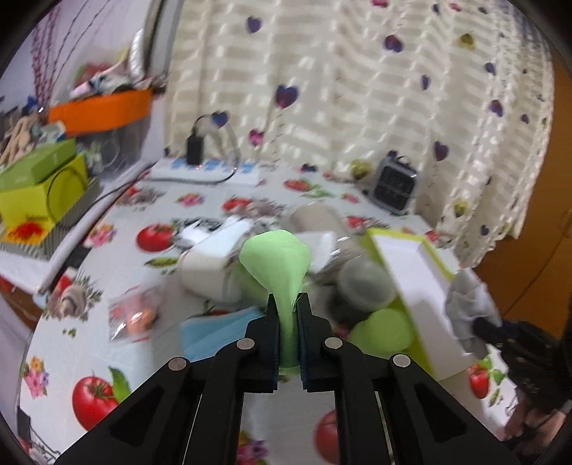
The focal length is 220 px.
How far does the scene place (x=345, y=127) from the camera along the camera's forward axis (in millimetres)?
523

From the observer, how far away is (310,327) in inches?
3.49

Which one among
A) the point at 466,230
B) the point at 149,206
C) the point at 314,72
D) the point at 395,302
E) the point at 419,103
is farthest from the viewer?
the point at 466,230

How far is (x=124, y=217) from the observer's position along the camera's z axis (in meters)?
0.311

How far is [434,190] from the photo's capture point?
592 millimetres

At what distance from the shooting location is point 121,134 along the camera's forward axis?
384 mm

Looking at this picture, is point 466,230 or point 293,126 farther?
point 466,230

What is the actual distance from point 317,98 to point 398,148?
0.296 metres

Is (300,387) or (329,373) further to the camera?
(300,387)

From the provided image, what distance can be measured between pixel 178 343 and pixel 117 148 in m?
0.496

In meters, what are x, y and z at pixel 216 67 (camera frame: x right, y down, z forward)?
(-0.163, -0.418, 0.380)

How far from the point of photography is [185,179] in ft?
1.444

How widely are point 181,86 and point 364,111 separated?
1.604ft

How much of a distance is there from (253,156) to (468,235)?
0.994 metres

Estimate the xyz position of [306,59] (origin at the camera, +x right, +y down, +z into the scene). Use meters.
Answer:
(0.050, -0.428, 0.382)

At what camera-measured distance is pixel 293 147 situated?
559 mm

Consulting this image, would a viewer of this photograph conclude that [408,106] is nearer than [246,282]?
No

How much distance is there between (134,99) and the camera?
32.8cm

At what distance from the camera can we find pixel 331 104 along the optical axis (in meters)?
0.468

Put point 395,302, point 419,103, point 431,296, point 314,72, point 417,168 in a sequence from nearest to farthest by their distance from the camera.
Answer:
point 395,302, point 431,296, point 314,72, point 419,103, point 417,168

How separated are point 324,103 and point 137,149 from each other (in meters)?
0.531

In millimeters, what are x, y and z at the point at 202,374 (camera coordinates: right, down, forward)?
(-28, 45, 62)

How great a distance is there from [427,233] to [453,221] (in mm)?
297
